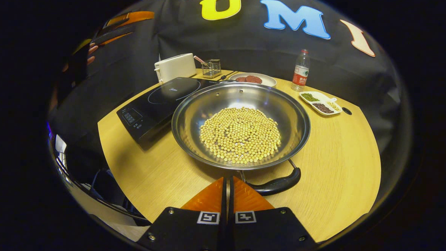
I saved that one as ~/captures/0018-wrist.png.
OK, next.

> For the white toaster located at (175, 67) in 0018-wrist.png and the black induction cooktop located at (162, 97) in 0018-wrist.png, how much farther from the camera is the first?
154 millimeters
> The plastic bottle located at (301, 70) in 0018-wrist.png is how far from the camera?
376 millimeters
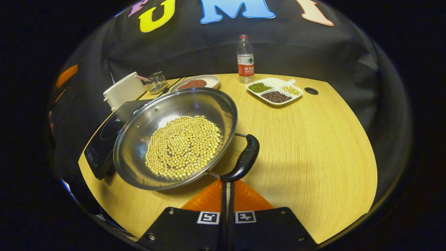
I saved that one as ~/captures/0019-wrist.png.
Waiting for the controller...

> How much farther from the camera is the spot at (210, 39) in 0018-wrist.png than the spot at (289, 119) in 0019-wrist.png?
332 millimeters
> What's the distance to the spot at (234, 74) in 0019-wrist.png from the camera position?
541 millimeters
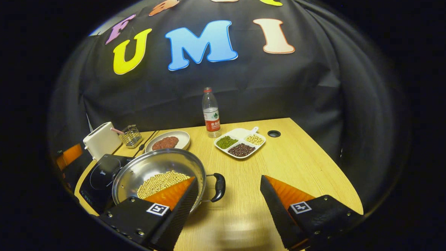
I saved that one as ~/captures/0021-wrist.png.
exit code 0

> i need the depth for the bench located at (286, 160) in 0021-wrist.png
314 millimeters
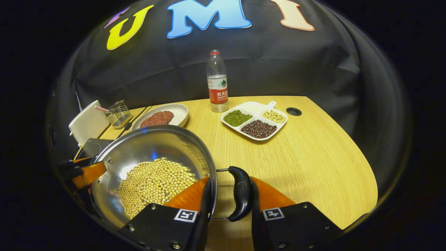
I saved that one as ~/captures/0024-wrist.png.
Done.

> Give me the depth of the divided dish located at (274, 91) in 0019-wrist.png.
349 millimeters
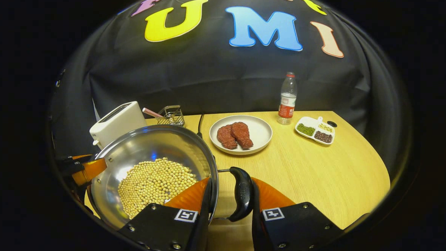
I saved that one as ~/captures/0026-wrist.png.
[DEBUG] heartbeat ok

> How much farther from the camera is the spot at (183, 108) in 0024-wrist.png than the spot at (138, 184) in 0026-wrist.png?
238 millimeters
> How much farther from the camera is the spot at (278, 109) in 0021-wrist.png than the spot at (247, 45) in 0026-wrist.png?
169 millimeters
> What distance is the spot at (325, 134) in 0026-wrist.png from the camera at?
325 millimeters
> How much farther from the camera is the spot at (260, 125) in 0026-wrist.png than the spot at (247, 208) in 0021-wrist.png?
227 millimeters
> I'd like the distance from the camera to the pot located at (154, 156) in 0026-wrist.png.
233 millimeters
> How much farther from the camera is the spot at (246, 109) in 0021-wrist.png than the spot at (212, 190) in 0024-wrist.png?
472 millimeters
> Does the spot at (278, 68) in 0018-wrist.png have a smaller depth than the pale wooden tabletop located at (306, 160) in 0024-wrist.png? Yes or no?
no
